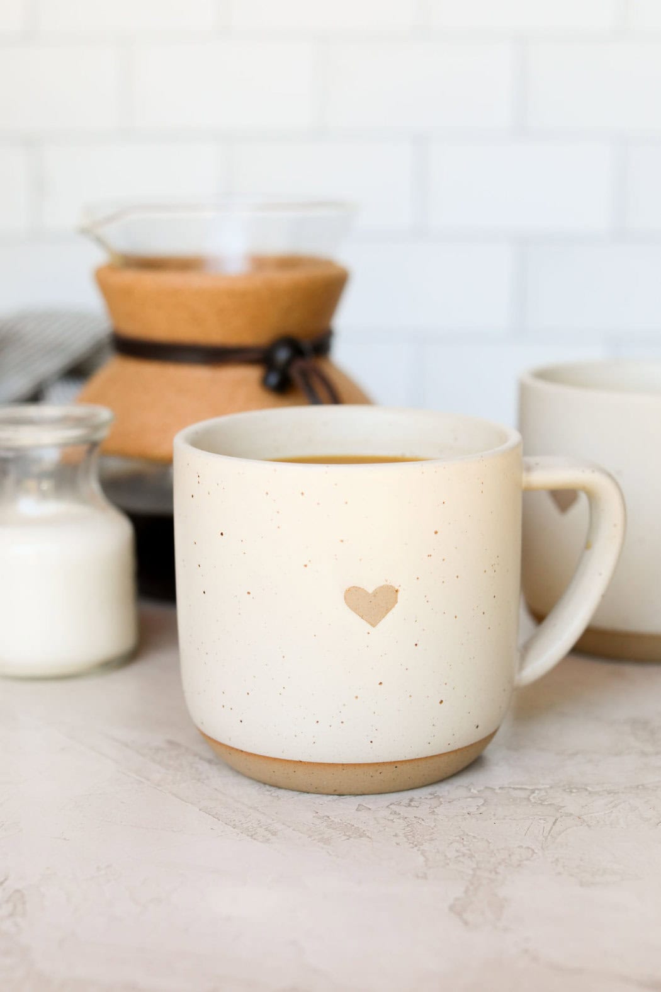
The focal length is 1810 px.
the glass coffee carafe near x=208, y=336, width
0.138 m.
Measure the width of the white ceramic mug near x=365, y=589 from the image.
0.103 m.
What is the depth value of the mug handle near x=588, y=562?
0.513 m.
What's the depth to the glass coffee carafe near x=208, y=336?
0.609 m.
